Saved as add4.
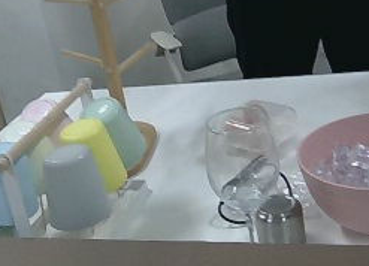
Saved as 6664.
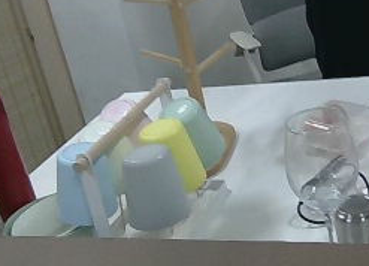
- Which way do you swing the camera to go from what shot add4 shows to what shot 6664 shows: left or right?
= left
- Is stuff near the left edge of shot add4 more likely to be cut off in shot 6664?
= no
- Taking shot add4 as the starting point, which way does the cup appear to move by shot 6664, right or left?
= right
